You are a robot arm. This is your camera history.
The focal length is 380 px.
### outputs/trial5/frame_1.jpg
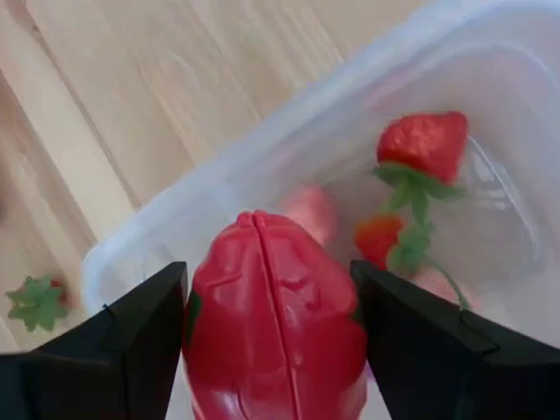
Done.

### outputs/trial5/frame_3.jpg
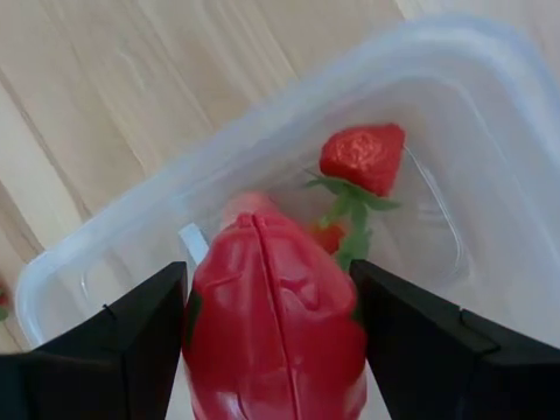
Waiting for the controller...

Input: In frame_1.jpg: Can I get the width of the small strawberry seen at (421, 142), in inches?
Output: Best guess: 1.1 in.
